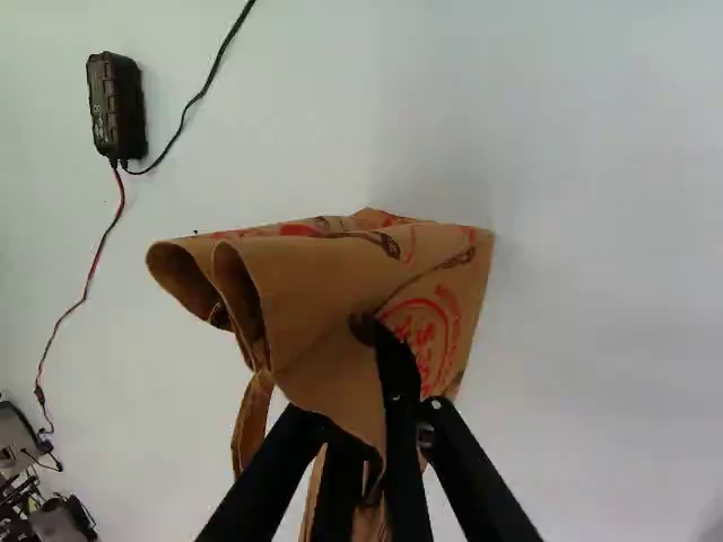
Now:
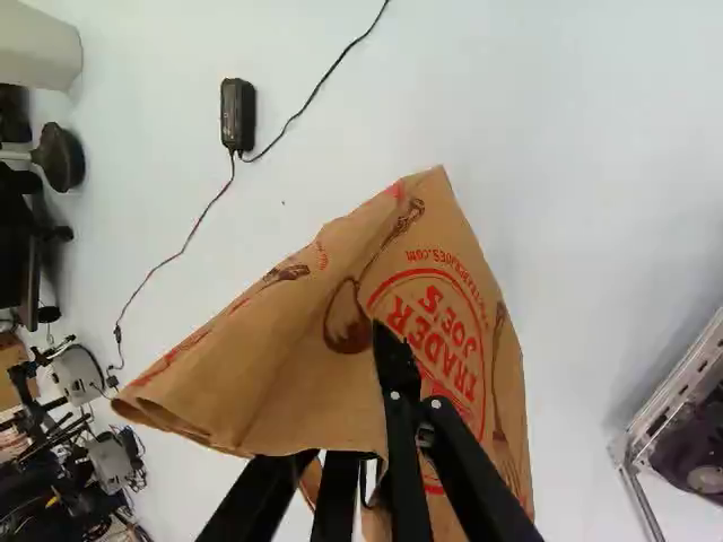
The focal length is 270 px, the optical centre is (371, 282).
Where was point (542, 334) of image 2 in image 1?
[606, 434]
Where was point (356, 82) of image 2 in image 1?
[276, 38]
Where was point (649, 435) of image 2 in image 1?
out of view
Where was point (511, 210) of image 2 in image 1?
[548, 236]
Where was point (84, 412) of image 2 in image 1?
[29, 475]
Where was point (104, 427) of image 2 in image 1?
[50, 493]
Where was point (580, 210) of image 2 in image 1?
[674, 235]
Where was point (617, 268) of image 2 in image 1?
out of view
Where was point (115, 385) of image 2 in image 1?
[50, 451]
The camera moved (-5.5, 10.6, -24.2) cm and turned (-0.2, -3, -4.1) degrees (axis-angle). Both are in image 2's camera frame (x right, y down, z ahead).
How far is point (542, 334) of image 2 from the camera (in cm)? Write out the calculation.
In image 1: (606, 434)
Lens distortion: small
Corrected for the turn = (606, 434) rotated by (0.2, 3, 4.1) degrees = (619, 458)
Parallax in y = 458 - 334 = 124 px
Pixels from centre = 458 - 282 = 176 px
Depth = (focal length * move down - pixels from centre * move ahead) / parallax = (270 * 10.6 - 176 * (-24.2)) / 124 = (2862 - (-4259.2)) / 124 = 7121.2 / 124 = 57.4 cm
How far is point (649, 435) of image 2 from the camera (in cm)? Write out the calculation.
In image 1: out of view, so can't triangulate
Depth: about 46.9 cm
